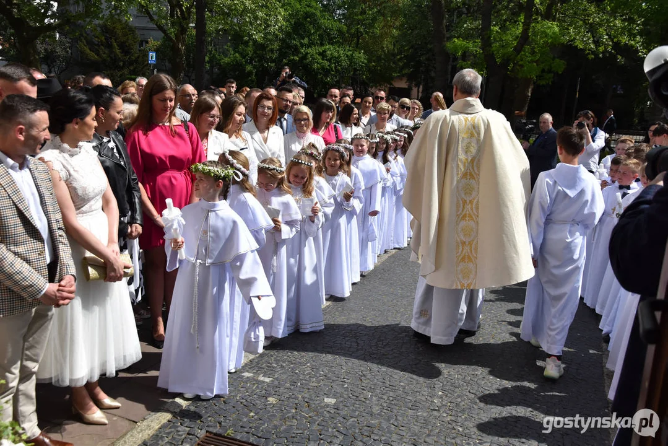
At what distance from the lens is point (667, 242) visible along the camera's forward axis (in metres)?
1.94

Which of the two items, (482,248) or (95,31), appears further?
(95,31)

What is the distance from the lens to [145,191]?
16.5 feet

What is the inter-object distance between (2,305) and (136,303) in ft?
9.21

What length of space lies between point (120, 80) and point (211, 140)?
38.5 meters

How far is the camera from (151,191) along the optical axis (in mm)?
5070

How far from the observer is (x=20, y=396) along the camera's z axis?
10.3 ft

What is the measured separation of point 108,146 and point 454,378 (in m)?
3.23

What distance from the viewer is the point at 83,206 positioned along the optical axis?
12.2 ft

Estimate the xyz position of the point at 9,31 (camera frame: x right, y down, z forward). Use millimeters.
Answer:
(-19264, -11378, 35406)

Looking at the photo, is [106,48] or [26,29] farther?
[106,48]

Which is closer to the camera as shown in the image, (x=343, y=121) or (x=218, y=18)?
(x=343, y=121)

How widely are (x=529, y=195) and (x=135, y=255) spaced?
11.1 feet

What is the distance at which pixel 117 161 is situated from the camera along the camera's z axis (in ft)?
14.6

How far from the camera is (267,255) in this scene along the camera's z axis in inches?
213

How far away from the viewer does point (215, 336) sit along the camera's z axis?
4.11 m

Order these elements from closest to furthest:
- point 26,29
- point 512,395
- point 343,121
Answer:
1. point 512,395
2. point 343,121
3. point 26,29

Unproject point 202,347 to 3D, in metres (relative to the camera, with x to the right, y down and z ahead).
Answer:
(-0.90, 0.86, 4.11)

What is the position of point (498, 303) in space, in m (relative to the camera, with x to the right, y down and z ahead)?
(1.90, 0.92, 6.86)

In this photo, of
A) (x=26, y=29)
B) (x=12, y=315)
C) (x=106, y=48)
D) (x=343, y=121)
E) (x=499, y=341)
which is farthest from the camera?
(x=106, y=48)

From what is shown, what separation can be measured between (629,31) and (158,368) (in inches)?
874

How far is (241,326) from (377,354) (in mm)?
1232

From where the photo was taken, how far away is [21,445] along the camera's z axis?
2186 mm
